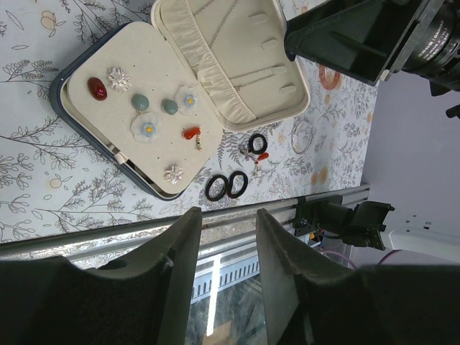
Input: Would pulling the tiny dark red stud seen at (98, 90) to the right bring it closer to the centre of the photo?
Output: yes
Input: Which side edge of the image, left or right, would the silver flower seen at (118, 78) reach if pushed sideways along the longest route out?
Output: right
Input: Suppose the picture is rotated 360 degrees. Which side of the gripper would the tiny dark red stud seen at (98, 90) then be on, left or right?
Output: left
